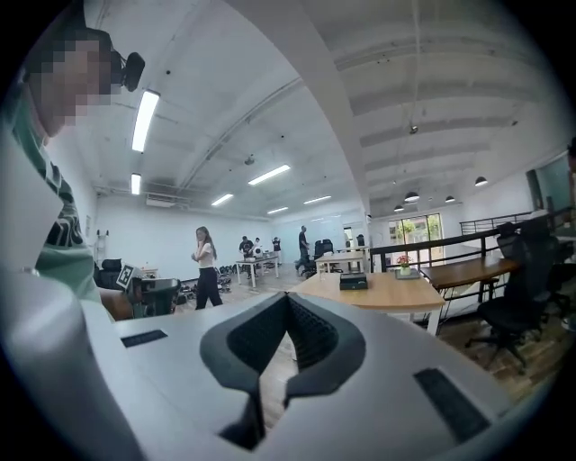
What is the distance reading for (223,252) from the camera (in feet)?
18.770

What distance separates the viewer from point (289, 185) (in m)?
5.871

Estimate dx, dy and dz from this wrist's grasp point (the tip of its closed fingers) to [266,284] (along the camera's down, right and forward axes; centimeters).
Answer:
(164.4, -65.1, 378.9)

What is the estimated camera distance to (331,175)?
16.785 ft

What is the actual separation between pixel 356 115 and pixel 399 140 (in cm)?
197.2

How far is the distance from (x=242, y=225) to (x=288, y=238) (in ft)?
8.040

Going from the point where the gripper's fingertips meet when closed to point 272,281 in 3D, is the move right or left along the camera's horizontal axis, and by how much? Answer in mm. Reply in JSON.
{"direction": "left", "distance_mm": 520}

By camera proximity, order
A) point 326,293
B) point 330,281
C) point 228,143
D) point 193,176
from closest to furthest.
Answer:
point 326,293 < point 330,281 < point 228,143 < point 193,176

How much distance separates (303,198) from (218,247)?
15.163ft

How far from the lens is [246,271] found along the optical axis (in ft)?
19.156

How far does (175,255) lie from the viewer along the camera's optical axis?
4134mm

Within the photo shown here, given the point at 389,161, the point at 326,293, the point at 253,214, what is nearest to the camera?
the point at 326,293

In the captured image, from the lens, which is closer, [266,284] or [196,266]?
[266,284]

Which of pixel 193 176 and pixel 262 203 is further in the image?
pixel 262 203

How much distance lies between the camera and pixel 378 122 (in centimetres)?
235.4

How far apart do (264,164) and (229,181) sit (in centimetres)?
162.2

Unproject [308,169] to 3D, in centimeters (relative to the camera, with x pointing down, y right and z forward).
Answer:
(-208.1, 69.9, 461.8)

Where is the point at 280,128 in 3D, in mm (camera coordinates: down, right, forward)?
(-2168, -182, 2572)

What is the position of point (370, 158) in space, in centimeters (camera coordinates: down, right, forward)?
(-234.3, 273.7, 386.7)

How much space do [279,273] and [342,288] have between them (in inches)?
171.25

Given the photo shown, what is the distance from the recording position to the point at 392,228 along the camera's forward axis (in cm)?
701.8

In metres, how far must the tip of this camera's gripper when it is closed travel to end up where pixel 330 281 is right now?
1.422

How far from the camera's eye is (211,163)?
3.367 meters

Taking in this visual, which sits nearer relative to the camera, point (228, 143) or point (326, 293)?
point (326, 293)

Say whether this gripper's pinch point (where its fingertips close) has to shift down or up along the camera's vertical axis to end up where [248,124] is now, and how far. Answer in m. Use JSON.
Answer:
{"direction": "up", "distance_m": 1.974}

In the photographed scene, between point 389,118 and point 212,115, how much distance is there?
145.57 inches

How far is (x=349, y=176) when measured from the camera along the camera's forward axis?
17.148 feet
